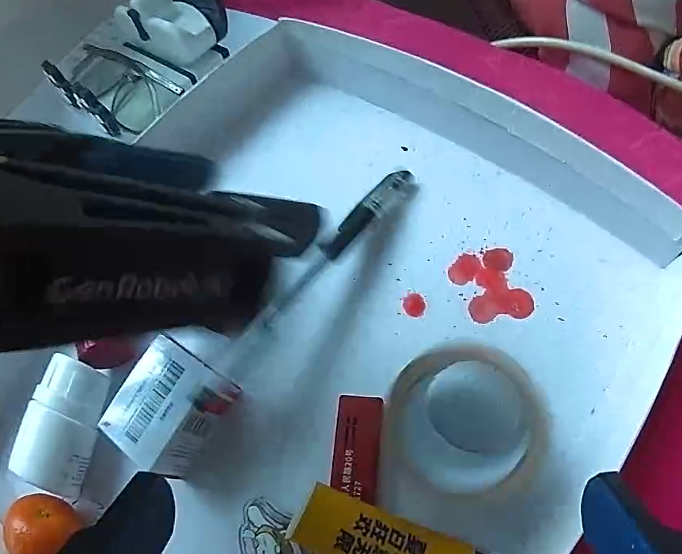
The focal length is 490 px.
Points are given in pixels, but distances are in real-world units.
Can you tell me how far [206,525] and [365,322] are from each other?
11.1 centimetres

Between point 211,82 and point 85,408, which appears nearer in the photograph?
point 85,408

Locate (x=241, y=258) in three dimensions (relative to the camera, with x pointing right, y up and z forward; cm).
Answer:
(-1.8, 0.4, 8.8)

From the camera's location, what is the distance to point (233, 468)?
0.620 ft

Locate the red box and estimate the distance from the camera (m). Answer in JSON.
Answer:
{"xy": [357, 438], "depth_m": 0.177}

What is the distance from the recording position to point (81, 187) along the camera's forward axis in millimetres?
87

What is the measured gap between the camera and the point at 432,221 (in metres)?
0.23

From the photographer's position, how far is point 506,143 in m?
0.22

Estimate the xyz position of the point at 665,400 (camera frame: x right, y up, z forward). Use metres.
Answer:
(0.144, -0.051, 0.176)

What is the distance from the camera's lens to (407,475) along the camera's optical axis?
0.18 m

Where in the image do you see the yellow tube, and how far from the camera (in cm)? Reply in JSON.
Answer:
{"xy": [394, 549], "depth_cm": 14.8}

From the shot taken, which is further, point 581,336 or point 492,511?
point 581,336

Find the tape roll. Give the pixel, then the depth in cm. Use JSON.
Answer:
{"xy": [469, 419], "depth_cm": 18.3}

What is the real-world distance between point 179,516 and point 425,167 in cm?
20.1

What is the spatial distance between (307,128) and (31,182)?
0.648 feet

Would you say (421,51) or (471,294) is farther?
(421,51)

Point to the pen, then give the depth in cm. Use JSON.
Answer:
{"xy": [335, 244], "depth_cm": 21.8}

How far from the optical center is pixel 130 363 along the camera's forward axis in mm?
213

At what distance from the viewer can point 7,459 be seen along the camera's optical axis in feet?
0.67

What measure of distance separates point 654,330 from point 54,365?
258 mm

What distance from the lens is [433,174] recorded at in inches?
9.33
